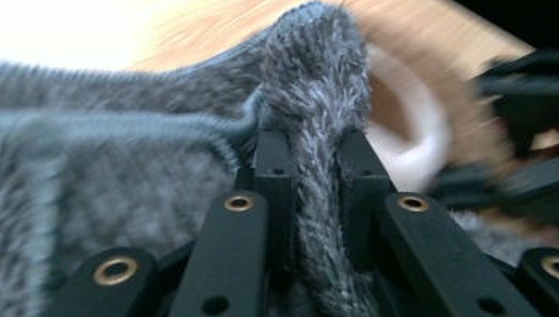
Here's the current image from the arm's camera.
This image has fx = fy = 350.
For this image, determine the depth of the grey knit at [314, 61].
About 10.9 centimetres.
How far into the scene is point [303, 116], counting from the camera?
10.2 centimetres, roughly.
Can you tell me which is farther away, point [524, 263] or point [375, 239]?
Point [375, 239] is farther.
